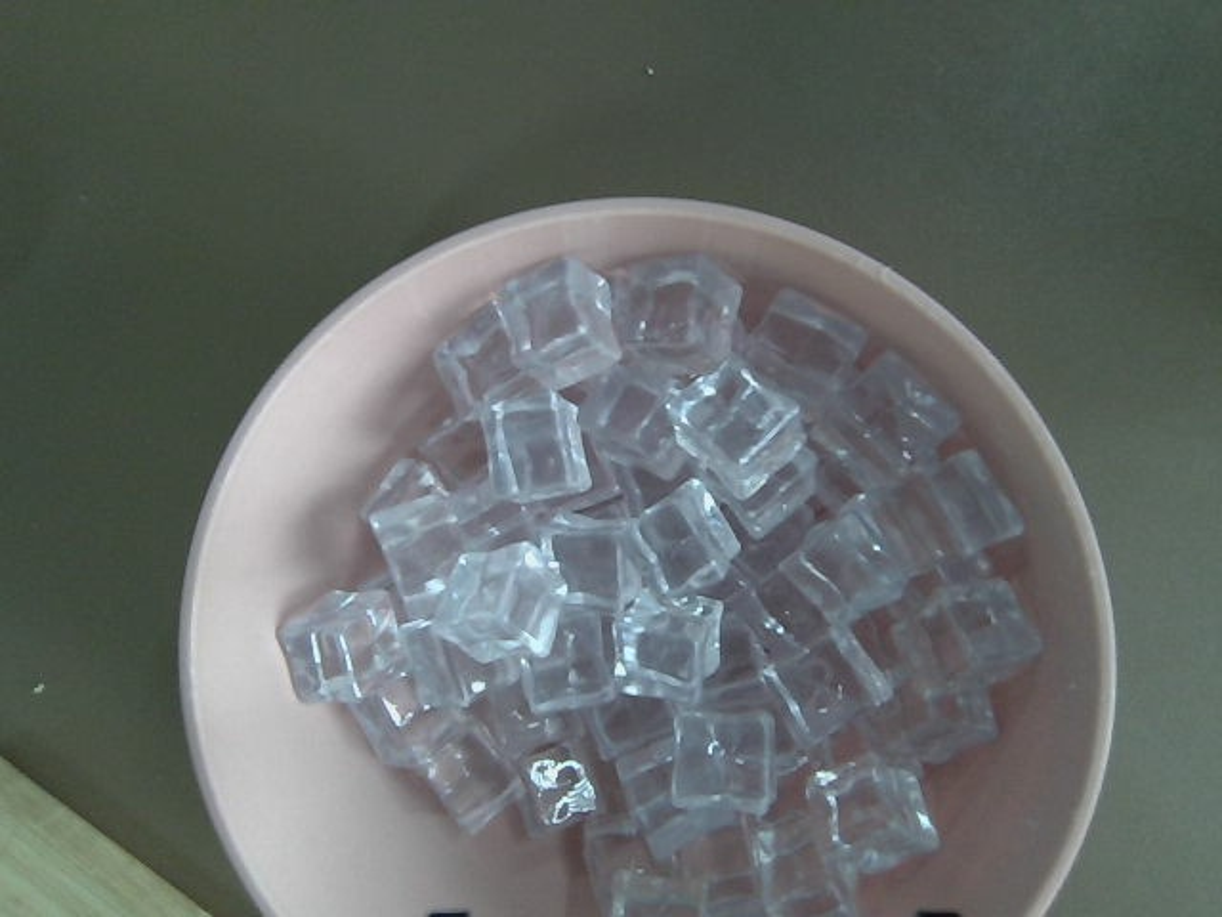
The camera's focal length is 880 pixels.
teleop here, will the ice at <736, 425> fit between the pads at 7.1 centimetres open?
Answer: Yep
